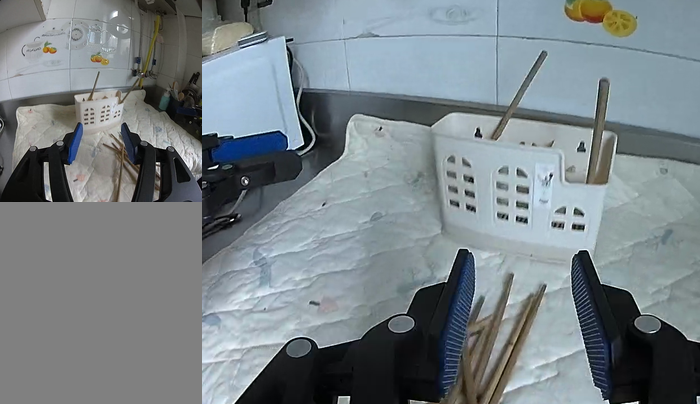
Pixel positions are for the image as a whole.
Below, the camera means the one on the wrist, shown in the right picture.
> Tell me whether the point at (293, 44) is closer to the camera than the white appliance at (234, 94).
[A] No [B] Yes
A
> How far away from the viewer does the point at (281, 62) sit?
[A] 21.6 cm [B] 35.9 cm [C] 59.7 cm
C
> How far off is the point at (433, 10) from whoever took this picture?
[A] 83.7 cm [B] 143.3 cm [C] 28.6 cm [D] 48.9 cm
D
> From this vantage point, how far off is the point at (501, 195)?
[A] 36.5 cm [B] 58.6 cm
A
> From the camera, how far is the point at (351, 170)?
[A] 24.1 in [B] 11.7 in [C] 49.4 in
A
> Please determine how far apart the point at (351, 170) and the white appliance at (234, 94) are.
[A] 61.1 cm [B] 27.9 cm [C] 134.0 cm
B
